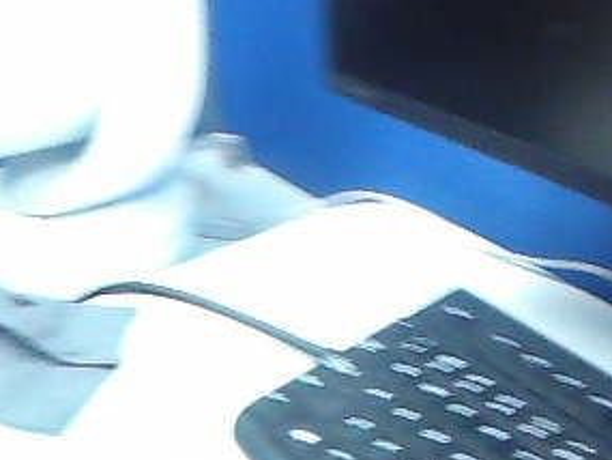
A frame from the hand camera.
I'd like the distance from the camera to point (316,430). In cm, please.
44.1 centimeters.
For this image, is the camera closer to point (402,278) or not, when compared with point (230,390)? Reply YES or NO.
NO
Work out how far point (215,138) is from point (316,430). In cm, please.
I'd say 47.3 centimeters.
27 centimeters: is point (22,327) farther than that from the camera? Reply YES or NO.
YES
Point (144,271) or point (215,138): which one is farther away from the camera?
Point (215,138) lies farther out.
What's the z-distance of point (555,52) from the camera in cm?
Point (555,52) sits about 38.0 centimeters away.
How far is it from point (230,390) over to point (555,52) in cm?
About 22.8 centimeters apart.
